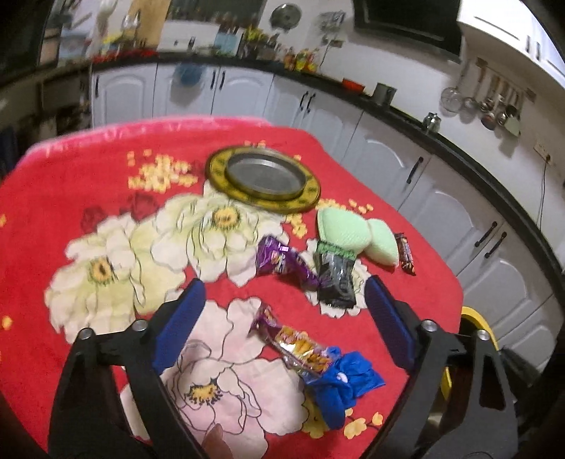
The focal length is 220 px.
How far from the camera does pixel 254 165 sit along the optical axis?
0.390 metres

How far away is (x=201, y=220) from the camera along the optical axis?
0.240 meters

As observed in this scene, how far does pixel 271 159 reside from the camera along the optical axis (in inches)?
15.97

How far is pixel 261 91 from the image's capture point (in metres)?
1.367

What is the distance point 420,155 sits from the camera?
717 millimetres

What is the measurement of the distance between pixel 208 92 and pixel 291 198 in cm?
128.1

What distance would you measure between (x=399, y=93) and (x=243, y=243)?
60.56 inches

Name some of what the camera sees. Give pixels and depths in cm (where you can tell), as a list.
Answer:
- small brown candy bar wrapper (406, 254): 31.8 cm
- shiny orange snack wrapper (300, 348): 16.2 cm
- crumpled blue wrapper (343, 385): 12.8 cm
- purple wrapper (283, 263): 22.7 cm
- tabletop (64, 198)
- black wrapper (335, 279): 22.3 cm

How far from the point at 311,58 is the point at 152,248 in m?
1.973

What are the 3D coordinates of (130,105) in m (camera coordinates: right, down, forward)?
(-0.926, -0.727, 0.933)

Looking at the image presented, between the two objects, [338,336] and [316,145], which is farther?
[316,145]

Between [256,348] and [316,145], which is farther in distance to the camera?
[316,145]

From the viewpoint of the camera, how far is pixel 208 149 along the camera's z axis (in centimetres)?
37.7

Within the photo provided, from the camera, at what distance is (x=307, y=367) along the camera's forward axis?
0.493 feet

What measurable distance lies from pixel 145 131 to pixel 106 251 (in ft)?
1.221

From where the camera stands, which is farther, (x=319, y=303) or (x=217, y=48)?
(x=217, y=48)

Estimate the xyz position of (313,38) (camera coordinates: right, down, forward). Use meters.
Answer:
(0.300, -1.831, 1.539)

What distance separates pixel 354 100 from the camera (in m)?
0.900
